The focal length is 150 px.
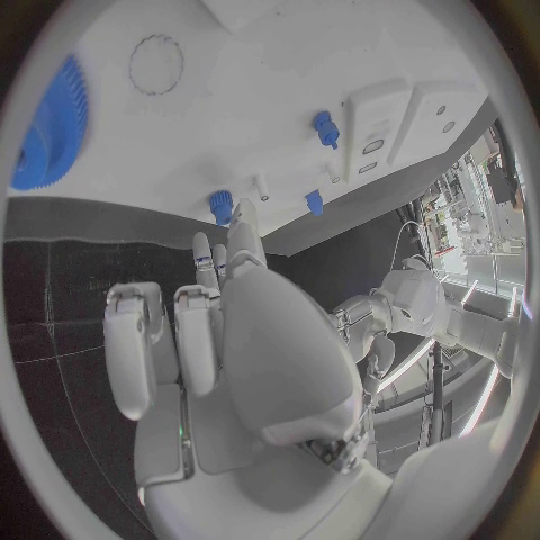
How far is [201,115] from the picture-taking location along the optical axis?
0.062m

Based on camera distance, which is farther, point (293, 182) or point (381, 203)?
point (381, 203)

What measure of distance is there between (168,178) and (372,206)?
47.8cm

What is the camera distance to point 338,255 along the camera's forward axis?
82.6 cm

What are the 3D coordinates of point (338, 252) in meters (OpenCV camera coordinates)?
(0.427, -0.081, 0.828)

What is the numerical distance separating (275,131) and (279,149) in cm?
1.8

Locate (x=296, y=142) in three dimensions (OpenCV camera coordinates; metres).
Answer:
(0.025, -0.082, 0.104)

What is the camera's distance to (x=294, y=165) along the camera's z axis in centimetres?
13.2

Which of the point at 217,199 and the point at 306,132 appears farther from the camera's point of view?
the point at 217,199

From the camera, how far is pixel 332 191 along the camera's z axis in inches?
8.22

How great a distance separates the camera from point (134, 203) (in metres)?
0.094

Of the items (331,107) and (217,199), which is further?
(217,199)

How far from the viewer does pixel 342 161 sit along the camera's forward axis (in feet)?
0.463

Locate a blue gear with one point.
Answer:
(45, 125)

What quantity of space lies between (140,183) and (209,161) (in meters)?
0.054

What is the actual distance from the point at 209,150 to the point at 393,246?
0.950 metres

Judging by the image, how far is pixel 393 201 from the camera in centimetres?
36.7

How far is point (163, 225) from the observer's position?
0.473 ft
